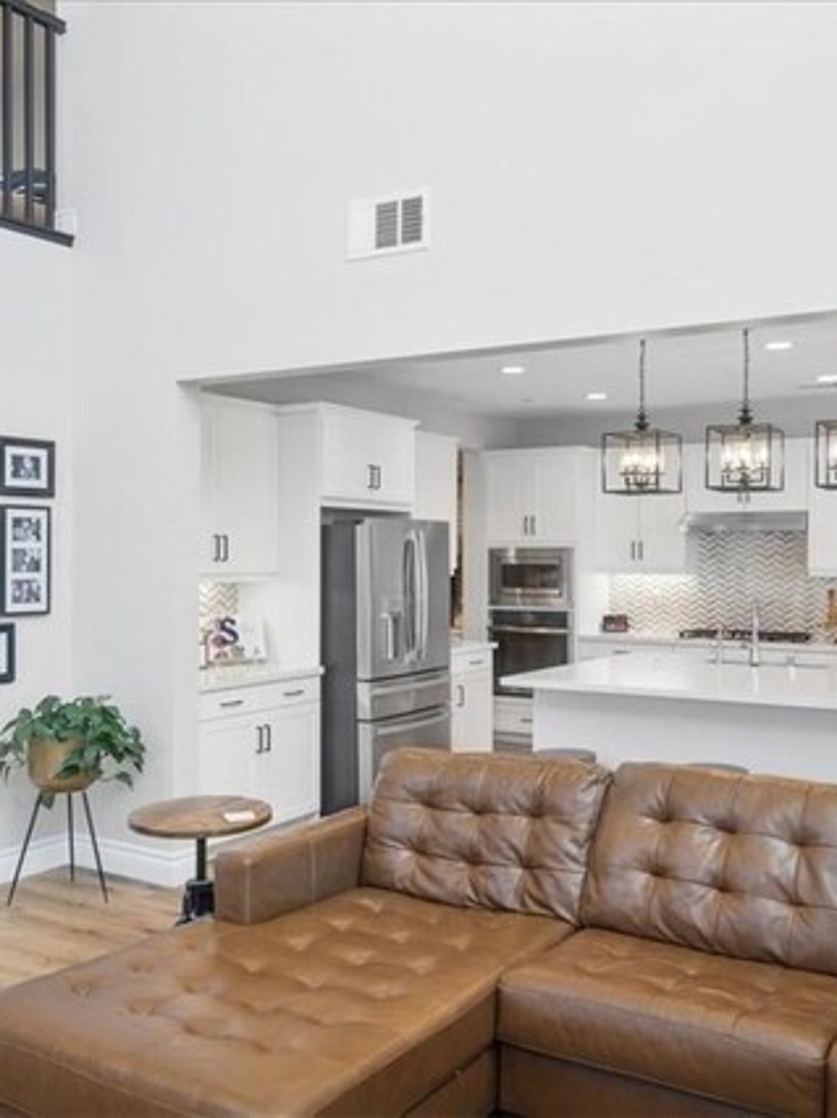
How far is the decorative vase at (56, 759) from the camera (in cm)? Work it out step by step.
Opposite edges: (28, 774), (97, 774)
True size ≈ 30.4 cm
Size in the image = 97 − 28 = 69 px
Focal length ≈ 1090 px
Depth = focal length × true size / size in the image = 1090 × 30.4 / 69 = 480.2 cm
